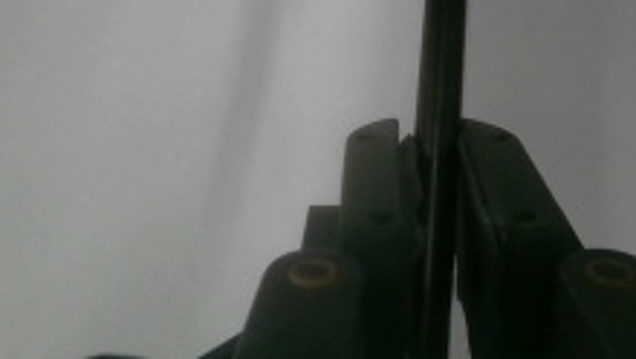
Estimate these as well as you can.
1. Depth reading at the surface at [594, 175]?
Approximately 16.4 cm.
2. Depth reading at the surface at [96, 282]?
Approximately 15.4 cm.
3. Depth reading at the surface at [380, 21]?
Approximately 16.8 cm.
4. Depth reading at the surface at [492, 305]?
Approximately 7.7 cm.
